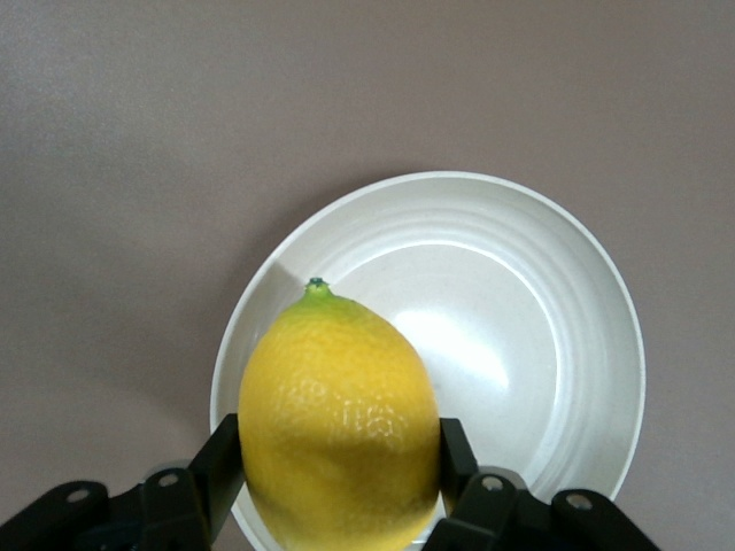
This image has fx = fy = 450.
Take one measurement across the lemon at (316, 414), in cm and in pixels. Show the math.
Real size ~ 6.3 cm
Opposite edges: (239, 414), (438, 414)
Size in the image = 438 - 239 = 199 px
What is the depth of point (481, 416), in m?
0.218
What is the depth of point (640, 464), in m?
0.251
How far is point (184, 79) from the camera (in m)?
0.186
